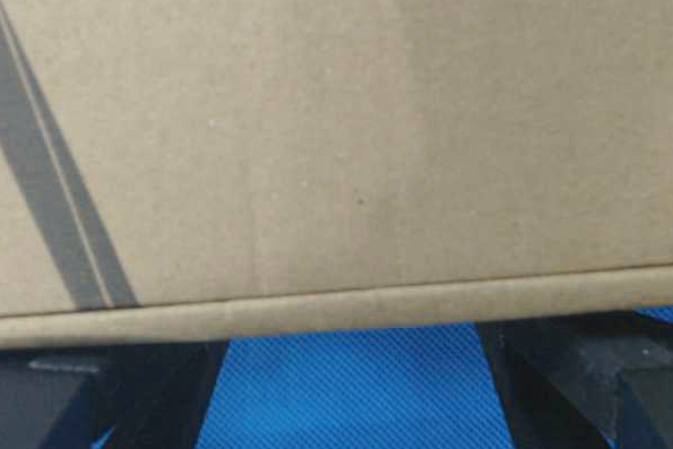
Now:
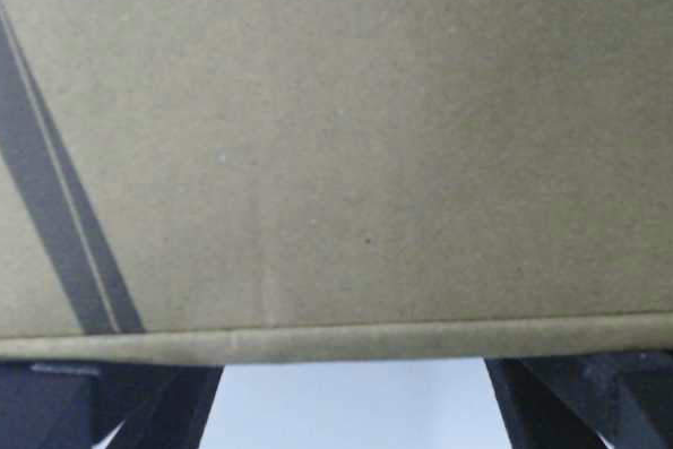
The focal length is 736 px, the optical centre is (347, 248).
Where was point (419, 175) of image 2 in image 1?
moved
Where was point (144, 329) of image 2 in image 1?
moved
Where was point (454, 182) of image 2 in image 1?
moved
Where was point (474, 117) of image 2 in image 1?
moved
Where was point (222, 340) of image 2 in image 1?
moved
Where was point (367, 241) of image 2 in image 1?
moved
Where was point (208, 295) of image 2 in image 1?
moved
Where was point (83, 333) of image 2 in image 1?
moved
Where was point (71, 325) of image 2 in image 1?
moved
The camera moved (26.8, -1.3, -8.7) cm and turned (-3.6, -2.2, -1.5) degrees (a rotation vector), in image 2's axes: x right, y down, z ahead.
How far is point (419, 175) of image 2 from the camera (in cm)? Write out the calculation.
Same point in image 1: it moved, so can't triangulate
Depth ≈ 8.0 cm
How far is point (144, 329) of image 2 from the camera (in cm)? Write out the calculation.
Same point in image 1: it moved, so can't triangulate
Depth ≈ 9.0 cm
